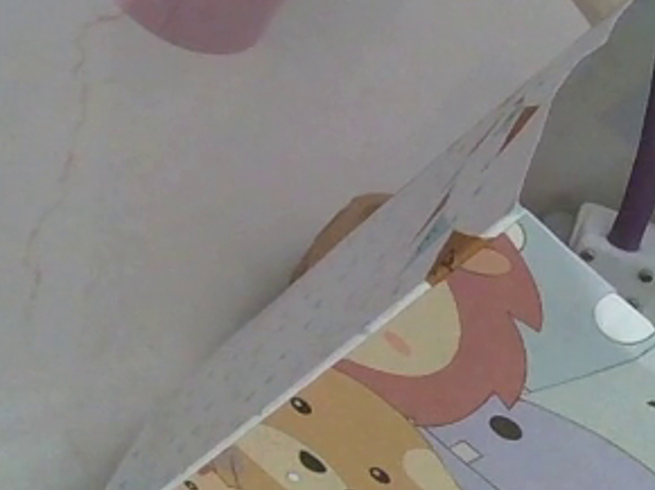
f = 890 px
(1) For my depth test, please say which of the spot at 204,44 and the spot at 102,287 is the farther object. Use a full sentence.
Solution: From the camera's viewpoint, the farther of the spot at 204,44 and the spot at 102,287 is the spot at 204,44.
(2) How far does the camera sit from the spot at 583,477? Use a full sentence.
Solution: Measured from the camera, the spot at 583,477 is 16.2 centimetres away.
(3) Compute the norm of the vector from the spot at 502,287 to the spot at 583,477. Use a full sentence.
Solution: As the crow flies, the spot at 502,287 to the spot at 583,477 is 4.2 centimetres.
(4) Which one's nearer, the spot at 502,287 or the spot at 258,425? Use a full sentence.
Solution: For the spot at 502,287 versus the spot at 258,425, closer to the camera is the spot at 502,287.
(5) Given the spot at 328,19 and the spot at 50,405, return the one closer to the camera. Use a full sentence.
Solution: In the depth comparison of the spot at 328,19 and the spot at 50,405, the closer one is the spot at 50,405.
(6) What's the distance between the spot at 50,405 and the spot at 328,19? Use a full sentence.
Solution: distance from the spot at 50,405 to the spot at 328,19 is roughly 31.5 centimetres
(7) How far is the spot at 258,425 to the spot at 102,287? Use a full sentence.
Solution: The distance of the spot at 258,425 from the spot at 102,287 is about 20.3 centimetres.
